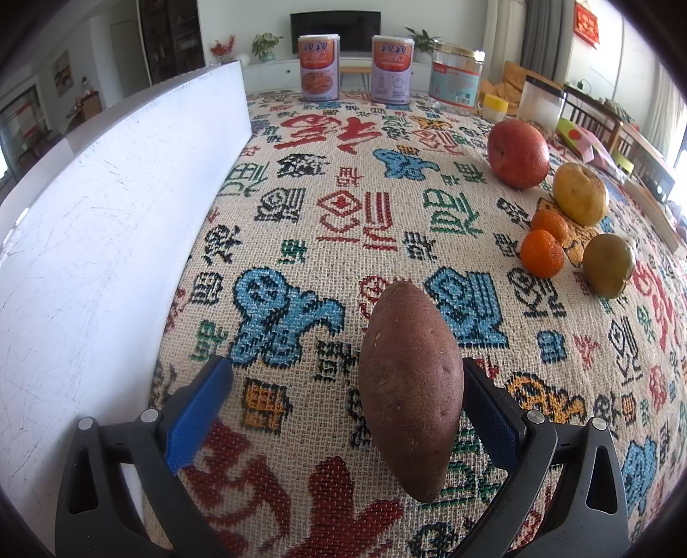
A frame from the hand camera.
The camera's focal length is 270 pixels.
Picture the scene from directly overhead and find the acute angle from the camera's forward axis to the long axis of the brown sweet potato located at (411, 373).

roughly 1 degree

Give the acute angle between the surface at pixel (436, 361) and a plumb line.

roughly 77 degrees

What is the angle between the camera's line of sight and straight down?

roughly 37 degrees

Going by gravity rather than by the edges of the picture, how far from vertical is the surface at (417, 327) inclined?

roughly 77 degrees

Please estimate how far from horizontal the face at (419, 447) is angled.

roughly 31 degrees

